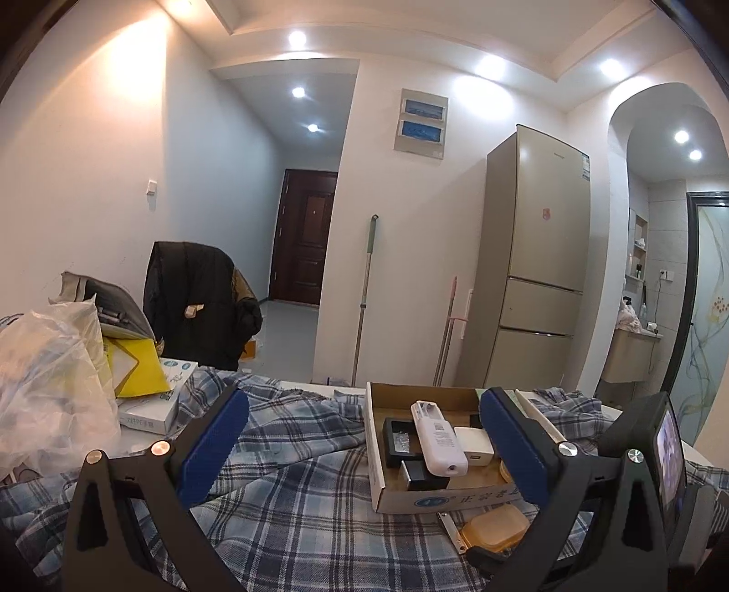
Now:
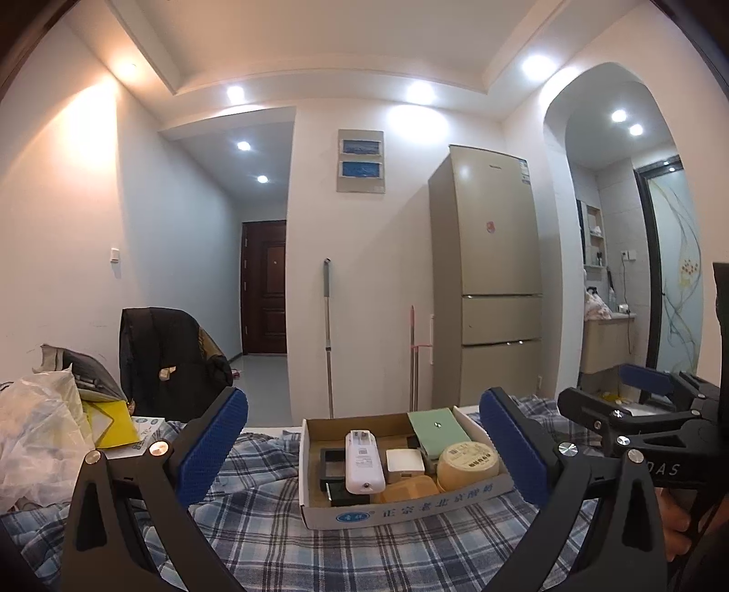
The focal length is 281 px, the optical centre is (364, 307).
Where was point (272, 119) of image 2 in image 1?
[333, 69]
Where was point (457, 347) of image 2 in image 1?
[494, 327]
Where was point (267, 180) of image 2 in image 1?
[317, 130]
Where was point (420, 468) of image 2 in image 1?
[489, 450]
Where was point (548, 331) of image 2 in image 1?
[579, 330]
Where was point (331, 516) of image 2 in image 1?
[411, 501]
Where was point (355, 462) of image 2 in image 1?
[434, 439]
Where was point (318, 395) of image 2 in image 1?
[344, 353]
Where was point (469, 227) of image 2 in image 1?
[525, 210]
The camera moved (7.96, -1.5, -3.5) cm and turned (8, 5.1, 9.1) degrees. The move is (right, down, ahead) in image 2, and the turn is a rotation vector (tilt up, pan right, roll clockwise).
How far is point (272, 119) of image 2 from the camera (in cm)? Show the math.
Match in image 1: (333, 69)
Lens distortion: too large to triangulate
Depth by eye ≈ 179.6 cm
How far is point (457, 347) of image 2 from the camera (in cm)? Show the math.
Match in image 1: (494, 327)
Lens distortion: too large to triangulate
Depth by eye ≈ 138.0 cm
